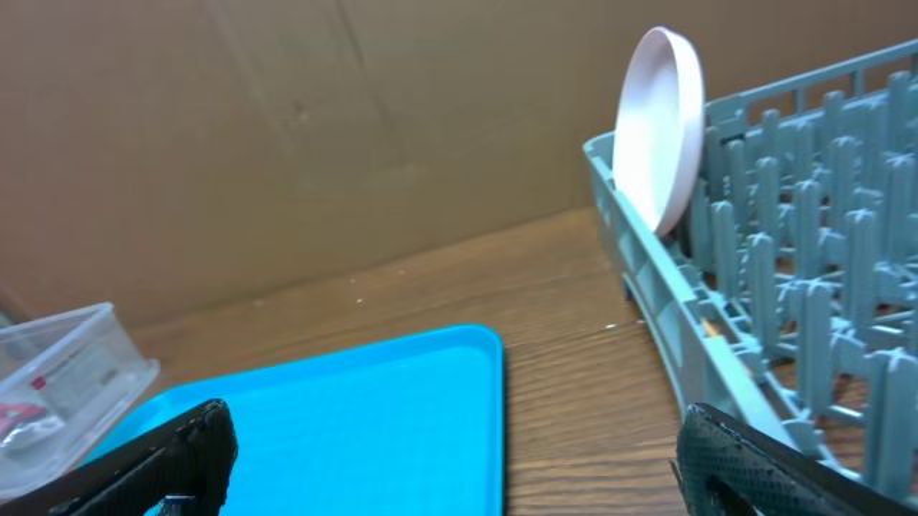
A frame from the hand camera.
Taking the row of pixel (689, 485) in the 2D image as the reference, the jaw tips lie above it.
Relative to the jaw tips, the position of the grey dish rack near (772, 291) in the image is higher.
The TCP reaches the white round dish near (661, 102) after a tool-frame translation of 18.7 cm to the right, 2.3 cm up and 37.5 cm forward.
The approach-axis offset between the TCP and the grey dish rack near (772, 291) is 17.2 cm.
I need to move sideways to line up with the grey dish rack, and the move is 18.9 cm to the right.
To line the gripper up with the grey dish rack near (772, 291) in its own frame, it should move 18.9 cm to the right and 6.3 cm down.
